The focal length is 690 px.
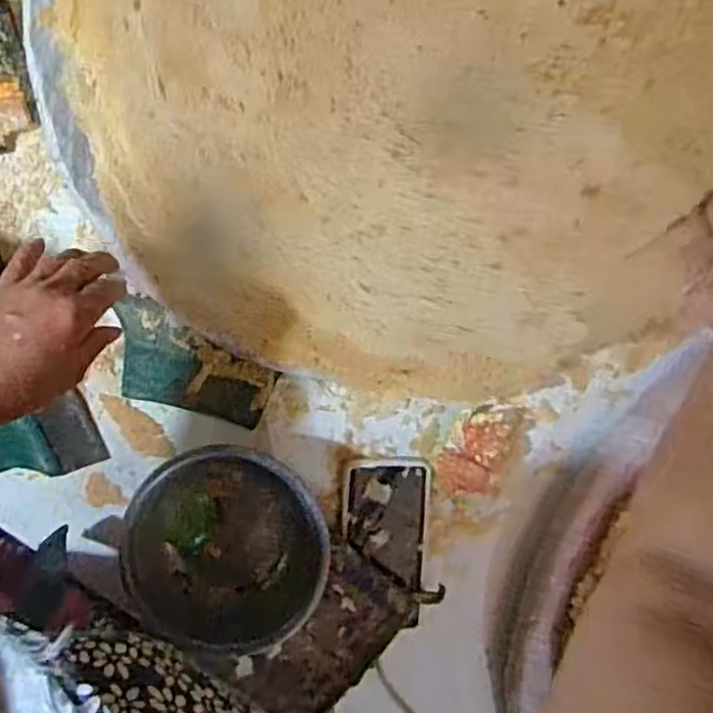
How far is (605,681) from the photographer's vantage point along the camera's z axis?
355 mm

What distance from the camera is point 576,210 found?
1.793 ft

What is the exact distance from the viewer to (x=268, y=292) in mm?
566

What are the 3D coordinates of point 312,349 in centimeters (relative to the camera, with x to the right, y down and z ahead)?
(-3.9, -0.7, 59.0)

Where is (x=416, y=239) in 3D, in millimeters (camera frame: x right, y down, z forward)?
(46, -95, 565)

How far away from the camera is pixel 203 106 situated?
527 mm

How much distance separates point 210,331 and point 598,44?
0.375 metres

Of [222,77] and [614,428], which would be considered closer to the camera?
[222,77]

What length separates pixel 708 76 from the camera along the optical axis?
555 mm

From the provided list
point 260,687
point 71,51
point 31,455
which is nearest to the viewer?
point 71,51

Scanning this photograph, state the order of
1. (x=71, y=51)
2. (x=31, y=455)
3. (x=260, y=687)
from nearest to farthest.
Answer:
(x=71, y=51)
(x=31, y=455)
(x=260, y=687)

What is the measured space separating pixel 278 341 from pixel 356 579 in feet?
0.754

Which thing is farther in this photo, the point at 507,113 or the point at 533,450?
the point at 533,450

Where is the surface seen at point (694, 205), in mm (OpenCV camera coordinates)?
(244, -113, 549)

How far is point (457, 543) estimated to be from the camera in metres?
0.703

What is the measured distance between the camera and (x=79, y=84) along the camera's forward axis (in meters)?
0.508

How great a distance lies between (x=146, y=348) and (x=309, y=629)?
0.296 m

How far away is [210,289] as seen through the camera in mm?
561

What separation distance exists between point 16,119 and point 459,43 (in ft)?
1.184

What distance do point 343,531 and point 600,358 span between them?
0.944 ft

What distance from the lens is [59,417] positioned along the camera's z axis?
22.53 inches

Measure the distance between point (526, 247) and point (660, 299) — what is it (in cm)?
10.8

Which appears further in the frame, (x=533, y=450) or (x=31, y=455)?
(x=533, y=450)
